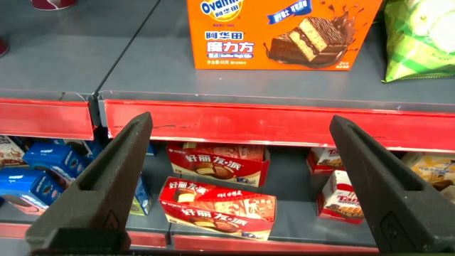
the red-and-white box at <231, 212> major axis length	241 mm
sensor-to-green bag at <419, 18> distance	235 mm
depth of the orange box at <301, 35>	237 mm
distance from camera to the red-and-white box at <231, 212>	475 mm
